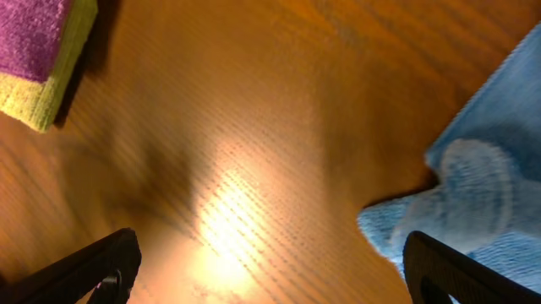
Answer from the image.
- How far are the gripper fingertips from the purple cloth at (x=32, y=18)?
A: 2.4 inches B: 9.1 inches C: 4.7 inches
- B
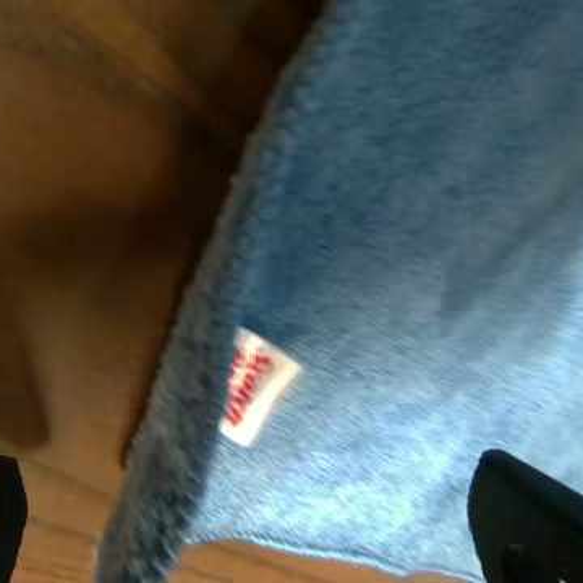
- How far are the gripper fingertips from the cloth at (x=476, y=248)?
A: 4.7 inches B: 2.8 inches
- B
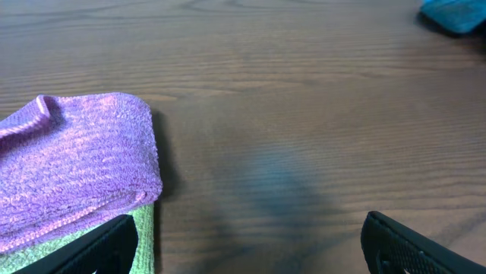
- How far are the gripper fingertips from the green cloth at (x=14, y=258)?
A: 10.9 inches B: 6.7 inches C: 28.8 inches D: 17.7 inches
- B
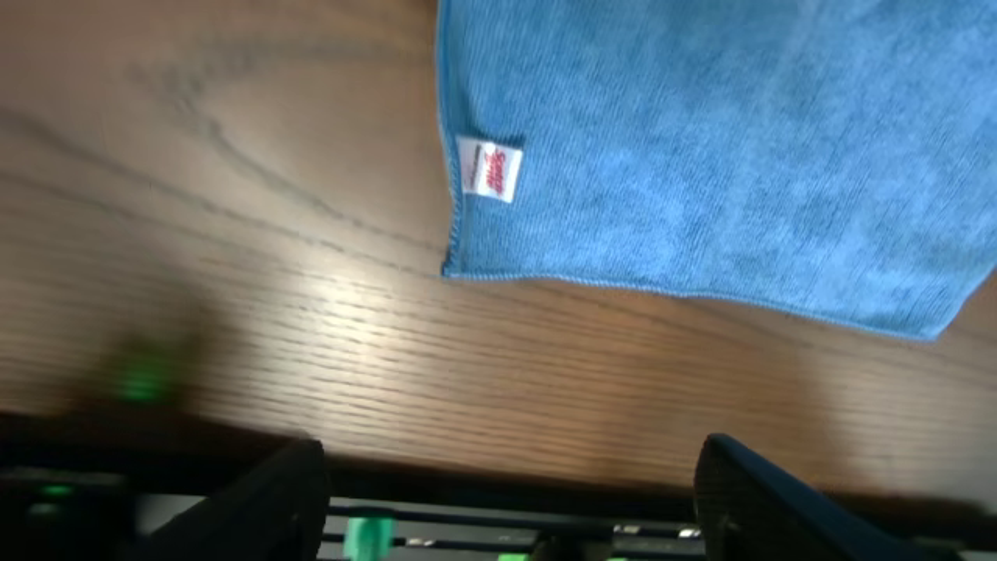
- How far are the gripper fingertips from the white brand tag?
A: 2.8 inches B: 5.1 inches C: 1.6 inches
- B
